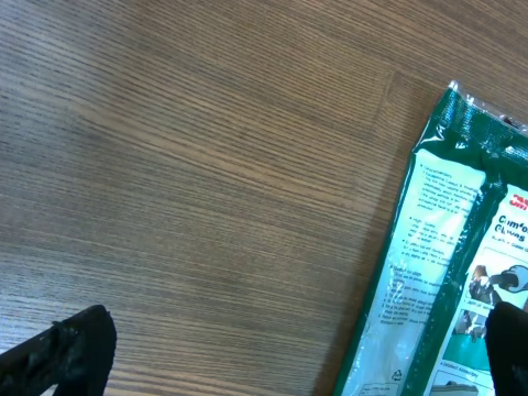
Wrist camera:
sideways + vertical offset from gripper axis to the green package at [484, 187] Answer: 12.6 cm right and 2.7 cm down
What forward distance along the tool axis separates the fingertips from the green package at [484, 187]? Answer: 15.0 cm
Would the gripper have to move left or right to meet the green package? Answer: Right
